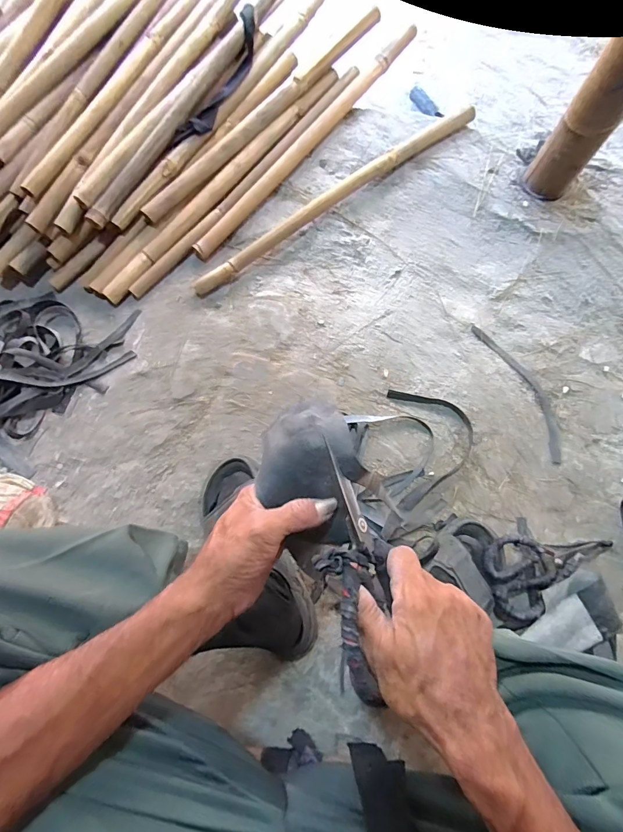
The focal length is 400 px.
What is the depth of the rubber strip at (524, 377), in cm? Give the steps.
Opposite edges: (473, 325), (560, 464)
Physical size ≈ 27.9 cm
Apparent size = √((560 - 473)² + (464 - 325)²) = 164 px
Distance = focal length × physical size / apparent size = 400 × 27.9 / 164 = 68.0 cm
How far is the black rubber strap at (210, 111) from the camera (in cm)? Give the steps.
Opposite edges: (248, 3), (167, 151)
Physical size ≈ 31.8 cm
Apparent size = √((248 - 167)² + (151 - 3)²) = 169 px
Distance = focal length × physical size / apparent size = 400 × 31.8 / 169 = 75.3 cm
